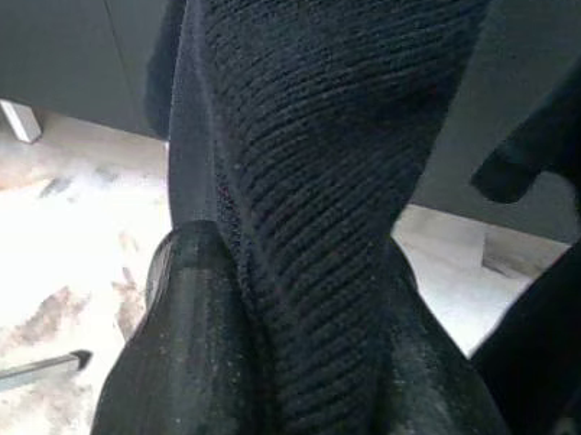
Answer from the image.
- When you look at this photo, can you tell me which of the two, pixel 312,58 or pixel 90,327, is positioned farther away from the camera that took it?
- Pixel 90,327
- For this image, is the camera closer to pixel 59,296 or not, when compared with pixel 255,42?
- No
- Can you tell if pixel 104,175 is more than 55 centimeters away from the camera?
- Yes
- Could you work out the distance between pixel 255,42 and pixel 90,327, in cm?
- About 88 centimeters
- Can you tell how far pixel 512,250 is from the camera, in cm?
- About 95 centimeters
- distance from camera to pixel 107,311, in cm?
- About 89 centimeters
